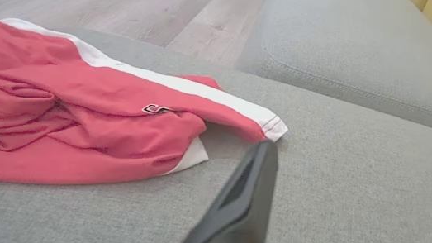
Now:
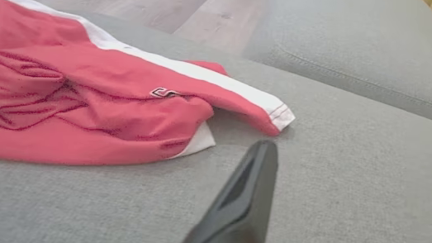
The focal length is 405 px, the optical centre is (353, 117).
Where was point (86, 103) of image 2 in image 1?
[78, 122]
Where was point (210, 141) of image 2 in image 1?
[203, 156]
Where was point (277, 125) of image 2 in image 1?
[271, 137]
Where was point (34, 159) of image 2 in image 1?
[26, 180]
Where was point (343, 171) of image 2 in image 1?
[337, 181]
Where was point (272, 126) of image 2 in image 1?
[265, 138]
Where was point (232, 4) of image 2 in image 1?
[225, 15]
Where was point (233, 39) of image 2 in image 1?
[227, 50]
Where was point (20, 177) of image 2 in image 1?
[13, 198]
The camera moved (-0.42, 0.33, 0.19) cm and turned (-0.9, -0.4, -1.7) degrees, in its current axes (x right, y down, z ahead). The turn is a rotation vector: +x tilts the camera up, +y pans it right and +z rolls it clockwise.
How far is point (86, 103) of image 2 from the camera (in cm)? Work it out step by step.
Match in image 1: (78, 122)
Lens distortion: too large to triangulate
Depth by eye ≈ 28.5 cm
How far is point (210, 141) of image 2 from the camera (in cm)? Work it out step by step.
Match in image 1: (203, 156)
Lens distortion: small
Corrected for the turn = (203, 156) rotated by (0.9, 0.4, 1.7) degrees = (205, 145)
Parallax in x = 205 − 210 = -5 px, too small to triangulate
Depth by eye ≈ 31.5 cm
